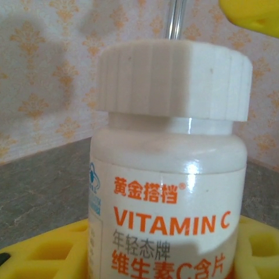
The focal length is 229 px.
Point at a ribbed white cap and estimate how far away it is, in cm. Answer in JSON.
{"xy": [174, 81], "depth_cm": 4.6}
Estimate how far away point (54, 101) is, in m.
0.480
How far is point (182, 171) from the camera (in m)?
0.047
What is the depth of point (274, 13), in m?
0.094
